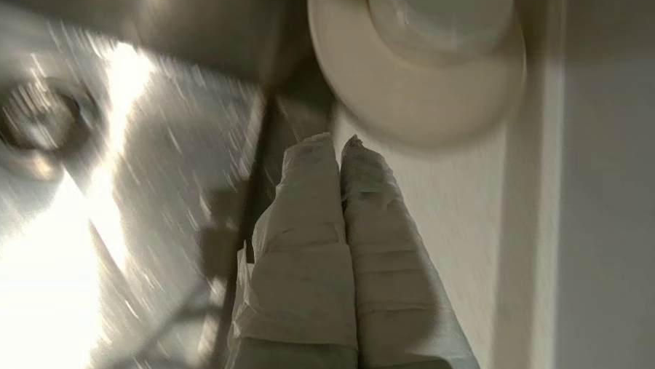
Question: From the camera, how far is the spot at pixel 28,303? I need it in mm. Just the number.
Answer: 445

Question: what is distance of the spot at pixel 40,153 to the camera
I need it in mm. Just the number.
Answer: 475

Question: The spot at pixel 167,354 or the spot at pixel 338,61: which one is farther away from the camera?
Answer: spot at pixel 167,354

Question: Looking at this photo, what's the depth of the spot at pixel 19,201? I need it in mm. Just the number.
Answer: 458

